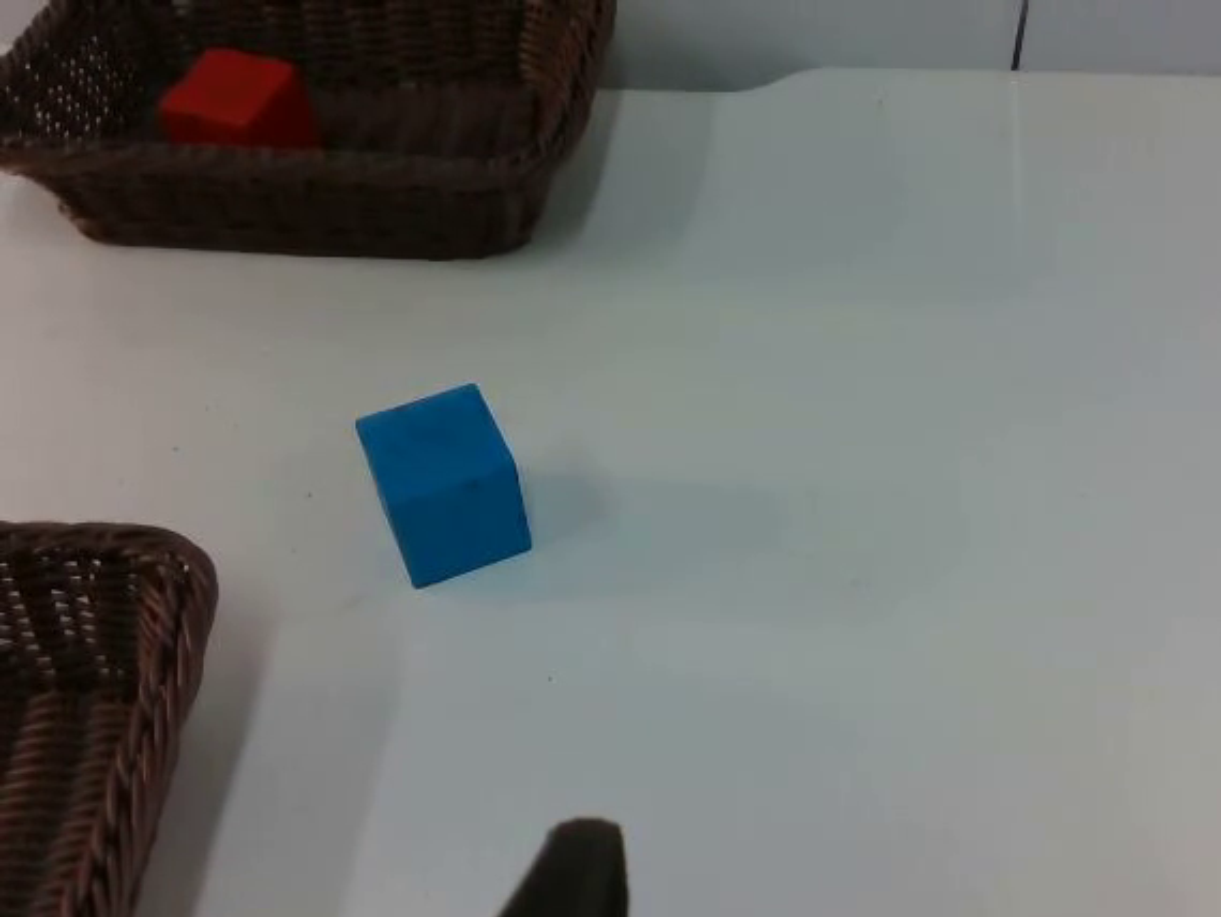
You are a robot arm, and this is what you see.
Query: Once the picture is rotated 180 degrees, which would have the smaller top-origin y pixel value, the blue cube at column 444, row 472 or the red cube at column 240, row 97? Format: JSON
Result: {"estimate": "the blue cube"}
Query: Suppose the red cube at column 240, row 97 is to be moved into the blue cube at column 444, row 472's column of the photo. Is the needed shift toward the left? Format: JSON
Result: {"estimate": "no"}
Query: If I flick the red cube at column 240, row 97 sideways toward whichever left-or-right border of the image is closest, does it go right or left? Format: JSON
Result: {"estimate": "left"}
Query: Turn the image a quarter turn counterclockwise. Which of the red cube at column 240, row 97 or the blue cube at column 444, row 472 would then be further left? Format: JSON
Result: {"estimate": "the red cube"}
